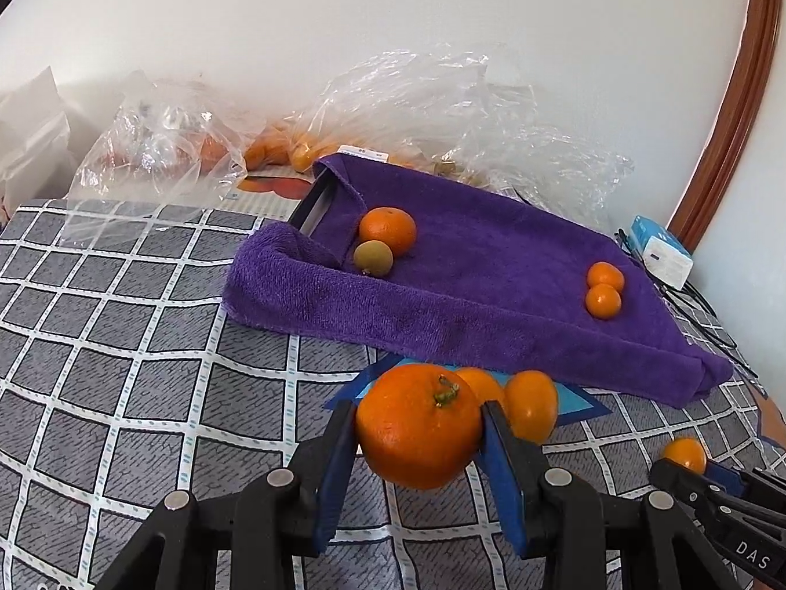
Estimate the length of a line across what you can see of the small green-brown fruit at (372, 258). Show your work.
True size ≈ 2.6 cm
Edge pixels: (353, 258), (393, 258)
Size in pixels = 393 - 353 = 40 px
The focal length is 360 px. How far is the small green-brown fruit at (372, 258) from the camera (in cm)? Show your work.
Distance from the camera = focal length × true size / size in pixels = 360 × 2.6 / 40 = 23.4 cm
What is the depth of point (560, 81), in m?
0.406
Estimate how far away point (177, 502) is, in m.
0.061
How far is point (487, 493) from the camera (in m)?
0.145
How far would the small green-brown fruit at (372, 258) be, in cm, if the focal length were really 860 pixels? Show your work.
Distance from the camera = focal length × true size / size in pixels = 860 × 2.6 / 40 = 55.9 cm
